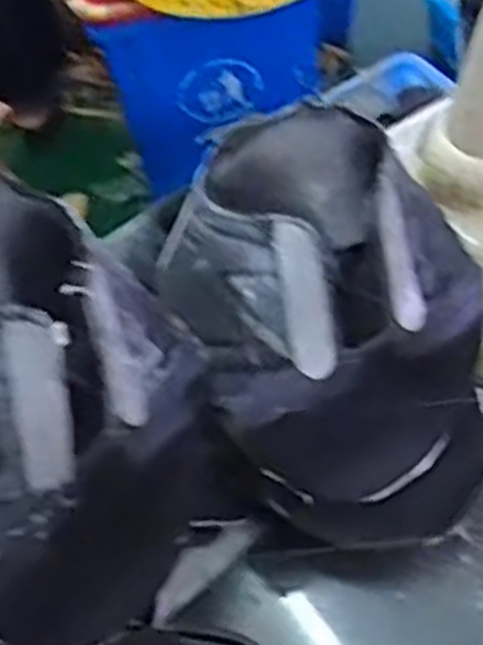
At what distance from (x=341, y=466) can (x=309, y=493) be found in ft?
0.074

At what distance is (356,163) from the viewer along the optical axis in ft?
1.507

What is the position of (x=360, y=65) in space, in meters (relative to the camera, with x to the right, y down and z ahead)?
(0.258, -0.560, 1.882)

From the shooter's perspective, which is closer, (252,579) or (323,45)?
(252,579)

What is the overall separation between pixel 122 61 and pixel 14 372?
1140 mm

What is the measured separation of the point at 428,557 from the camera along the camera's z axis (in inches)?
21.19

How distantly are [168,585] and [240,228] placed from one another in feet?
0.784

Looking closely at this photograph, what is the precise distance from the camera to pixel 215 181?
18.06 inches

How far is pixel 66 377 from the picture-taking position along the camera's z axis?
0.372 metres

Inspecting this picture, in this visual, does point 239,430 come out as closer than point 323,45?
Yes

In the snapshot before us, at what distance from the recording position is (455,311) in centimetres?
49.5

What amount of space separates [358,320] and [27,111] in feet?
4.824

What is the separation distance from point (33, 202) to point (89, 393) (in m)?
0.095

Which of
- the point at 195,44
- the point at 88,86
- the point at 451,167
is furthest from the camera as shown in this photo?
the point at 88,86

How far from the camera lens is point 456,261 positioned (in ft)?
1.637

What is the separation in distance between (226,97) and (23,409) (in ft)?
3.824

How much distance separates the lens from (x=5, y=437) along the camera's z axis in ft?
1.197

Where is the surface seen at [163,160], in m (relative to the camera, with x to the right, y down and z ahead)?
(-0.135, -0.280, 1.533)

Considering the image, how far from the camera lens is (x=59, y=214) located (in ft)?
1.383

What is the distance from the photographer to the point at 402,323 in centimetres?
47.3

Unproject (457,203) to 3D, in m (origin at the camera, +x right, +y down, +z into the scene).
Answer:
(0.130, -0.071, 0.522)

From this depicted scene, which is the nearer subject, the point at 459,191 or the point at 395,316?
the point at 395,316

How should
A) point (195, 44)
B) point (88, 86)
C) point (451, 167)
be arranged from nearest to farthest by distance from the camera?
point (451, 167) < point (195, 44) < point (88, 86)
